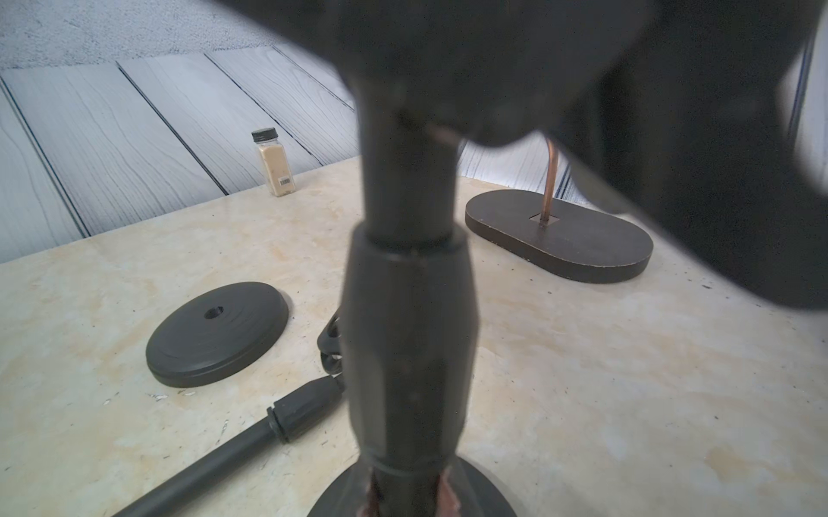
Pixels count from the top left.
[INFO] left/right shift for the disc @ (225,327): 158 millimeters to the left
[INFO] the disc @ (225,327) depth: 247 millimeters
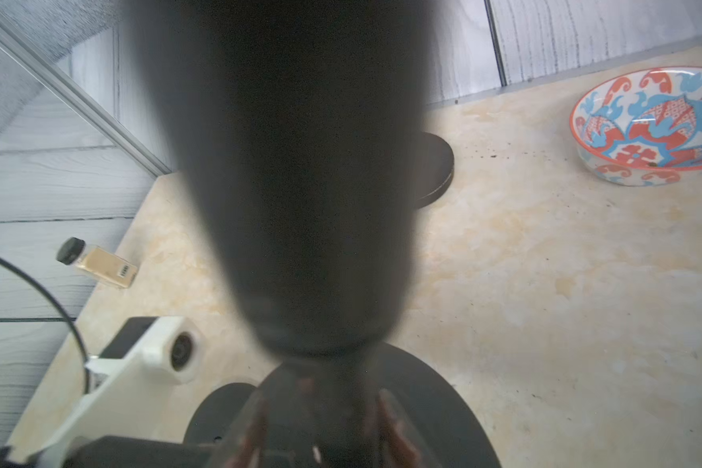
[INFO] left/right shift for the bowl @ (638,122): 301 millimeters to the right
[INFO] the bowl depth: 257 millimeters
